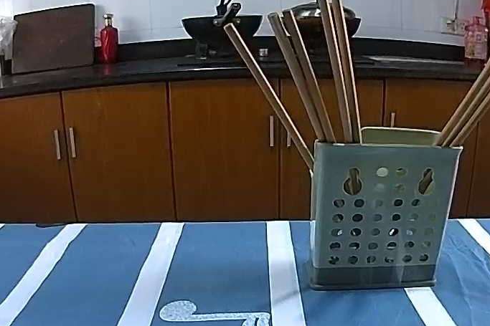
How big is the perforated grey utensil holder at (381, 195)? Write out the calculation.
Physical size ~ 15.4 cm
Edge pixels: (381, 287), (388, 127)
Apparent size = sqrt((388 - 381)**2 + (287 - 127)**2) = 160 px
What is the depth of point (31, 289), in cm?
40.2
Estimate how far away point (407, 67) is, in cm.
146.4
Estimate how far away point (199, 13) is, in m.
1.837
